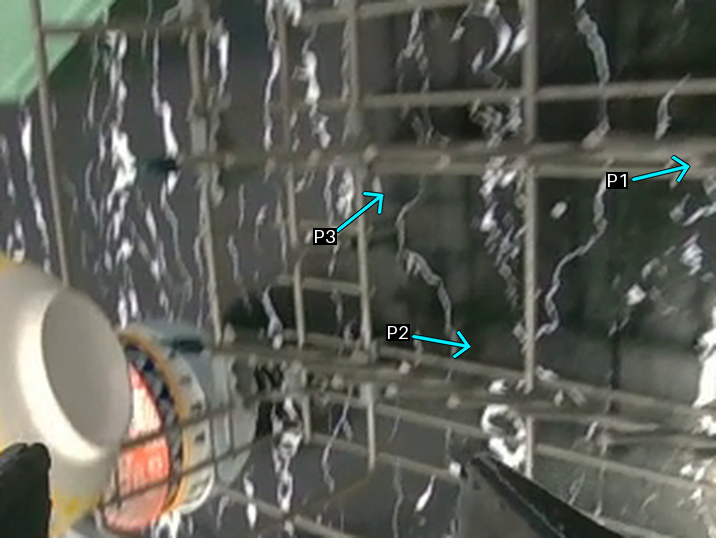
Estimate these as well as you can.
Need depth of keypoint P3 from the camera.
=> Keypoint P3 sits about 0.493 metres away.
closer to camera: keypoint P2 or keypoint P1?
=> That would be keypoint P1.
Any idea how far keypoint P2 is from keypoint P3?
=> Just about 0.088 metres.
